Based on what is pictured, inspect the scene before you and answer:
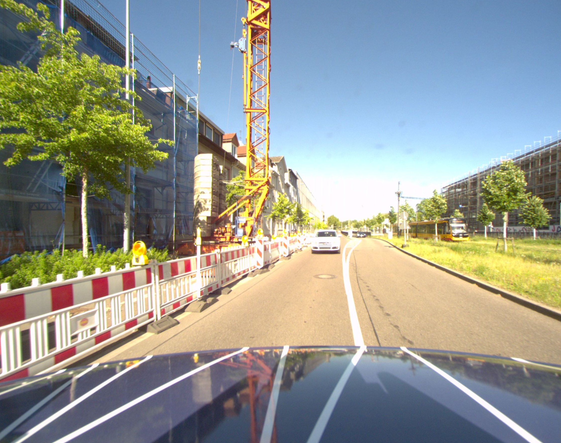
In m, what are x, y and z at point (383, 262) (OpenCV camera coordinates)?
(5.43, 2.13, 11.66)

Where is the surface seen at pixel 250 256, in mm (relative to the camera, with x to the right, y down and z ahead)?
(-1067, 1262, 8188)

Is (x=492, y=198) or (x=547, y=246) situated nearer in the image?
(x=492, y=198)

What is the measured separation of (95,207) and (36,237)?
2093 mm

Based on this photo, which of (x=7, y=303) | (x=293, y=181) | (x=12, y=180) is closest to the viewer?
(x=7, y=303)

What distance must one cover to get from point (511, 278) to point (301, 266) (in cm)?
739

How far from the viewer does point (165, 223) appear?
1422cm

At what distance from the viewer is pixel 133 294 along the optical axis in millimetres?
3451

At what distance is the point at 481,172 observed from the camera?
7115cm

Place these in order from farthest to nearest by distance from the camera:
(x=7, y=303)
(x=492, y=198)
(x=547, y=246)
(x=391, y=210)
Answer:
(x=391, y=210)
(x=547, y=246)
(x=492, y=198)
(x=7, y=303)

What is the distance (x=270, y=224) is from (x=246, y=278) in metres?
28.5

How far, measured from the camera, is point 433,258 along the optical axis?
1166 cm

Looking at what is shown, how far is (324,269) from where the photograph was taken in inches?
389

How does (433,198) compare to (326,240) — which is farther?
(433,198)

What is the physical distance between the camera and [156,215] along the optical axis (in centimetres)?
1155

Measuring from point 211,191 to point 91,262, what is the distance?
536 cm

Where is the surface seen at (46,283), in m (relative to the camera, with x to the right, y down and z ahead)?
(-5.20, 1.38, 5.19)

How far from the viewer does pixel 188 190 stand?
13.9m

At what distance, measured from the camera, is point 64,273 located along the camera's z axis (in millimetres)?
5398

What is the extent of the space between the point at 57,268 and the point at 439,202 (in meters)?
27.6

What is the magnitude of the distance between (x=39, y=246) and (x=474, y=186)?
324 ft

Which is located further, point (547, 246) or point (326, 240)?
point (547, 246)

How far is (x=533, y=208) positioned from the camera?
1127 inches
